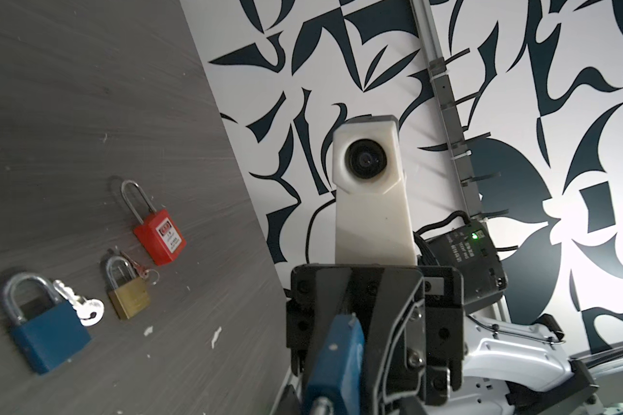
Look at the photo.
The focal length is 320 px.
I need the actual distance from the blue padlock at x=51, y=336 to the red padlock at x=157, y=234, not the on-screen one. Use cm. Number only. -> 13.7
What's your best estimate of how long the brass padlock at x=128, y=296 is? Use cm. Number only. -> 5.5
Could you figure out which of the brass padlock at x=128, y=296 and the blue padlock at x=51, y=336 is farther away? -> brass padlock
